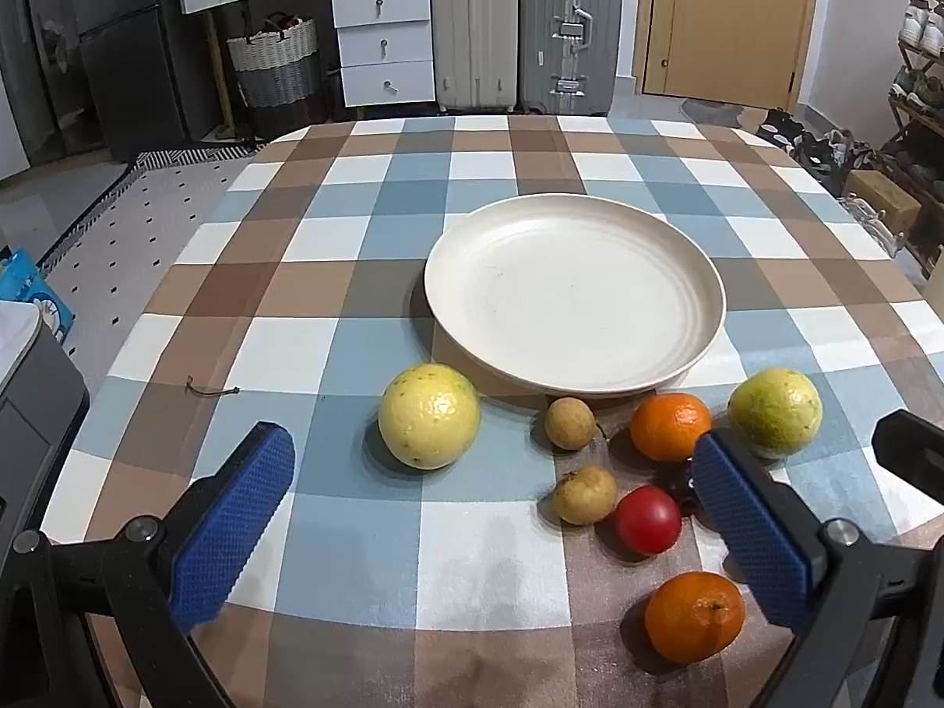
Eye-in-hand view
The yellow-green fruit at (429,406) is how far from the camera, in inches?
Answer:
8.1 in
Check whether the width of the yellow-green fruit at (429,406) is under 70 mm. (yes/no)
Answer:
yes
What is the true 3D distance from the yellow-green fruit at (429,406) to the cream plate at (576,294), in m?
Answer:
0.154 m
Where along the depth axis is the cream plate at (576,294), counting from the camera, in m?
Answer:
0.325 m
